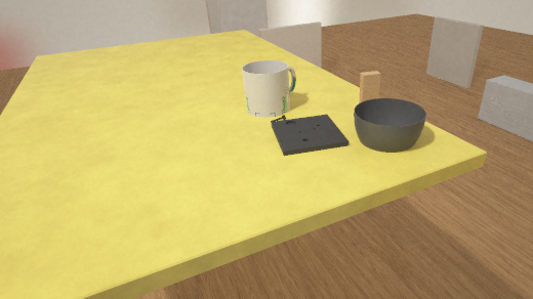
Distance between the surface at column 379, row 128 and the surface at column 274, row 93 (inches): 9
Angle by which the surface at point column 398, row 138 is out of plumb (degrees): 9
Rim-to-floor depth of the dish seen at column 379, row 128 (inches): 2
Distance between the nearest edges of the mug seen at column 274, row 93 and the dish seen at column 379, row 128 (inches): 6
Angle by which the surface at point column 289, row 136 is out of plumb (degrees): 90
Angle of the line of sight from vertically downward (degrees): 61
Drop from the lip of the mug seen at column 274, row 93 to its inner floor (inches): 3
